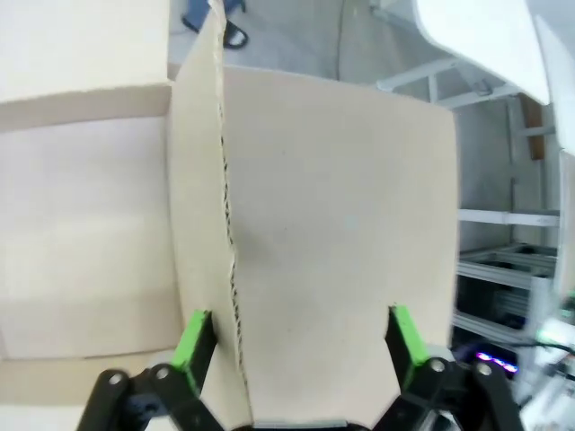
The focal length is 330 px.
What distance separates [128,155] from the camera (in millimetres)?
293

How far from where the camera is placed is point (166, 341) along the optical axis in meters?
0.310

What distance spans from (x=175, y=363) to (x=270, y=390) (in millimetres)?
281

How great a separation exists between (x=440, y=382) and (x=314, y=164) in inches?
11.13

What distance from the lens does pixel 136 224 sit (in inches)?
11.77

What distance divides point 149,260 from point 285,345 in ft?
0.559

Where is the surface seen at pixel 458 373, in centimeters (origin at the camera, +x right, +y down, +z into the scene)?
(5.8, 4.9, 9.0)

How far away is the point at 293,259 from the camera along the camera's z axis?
1.123ft

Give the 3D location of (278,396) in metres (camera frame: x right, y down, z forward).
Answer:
(-0.004, 0.199, 0.348)

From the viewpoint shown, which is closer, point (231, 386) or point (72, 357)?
point (231, 386)

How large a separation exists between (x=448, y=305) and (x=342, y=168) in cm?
24.5

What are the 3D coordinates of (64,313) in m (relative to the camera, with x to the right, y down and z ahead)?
(-0.228, 0.092, 0.282)

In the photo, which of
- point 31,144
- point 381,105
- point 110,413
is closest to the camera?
point 110,413

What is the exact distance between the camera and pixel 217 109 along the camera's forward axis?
121mm

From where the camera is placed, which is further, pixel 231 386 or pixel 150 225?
pixel 150 225

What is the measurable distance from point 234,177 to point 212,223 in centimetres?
19.4

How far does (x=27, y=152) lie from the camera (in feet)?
0.857

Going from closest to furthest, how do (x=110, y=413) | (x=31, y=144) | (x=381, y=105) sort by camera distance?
(x=110, y=413) → (x=31, y=144) → (x=381, y=105)

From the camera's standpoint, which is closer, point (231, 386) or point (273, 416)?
point (231, 386)

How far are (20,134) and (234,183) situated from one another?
243 mm

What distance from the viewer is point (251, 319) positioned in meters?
0.333

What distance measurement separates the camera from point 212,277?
0.458 ft

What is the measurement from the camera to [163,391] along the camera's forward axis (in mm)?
88
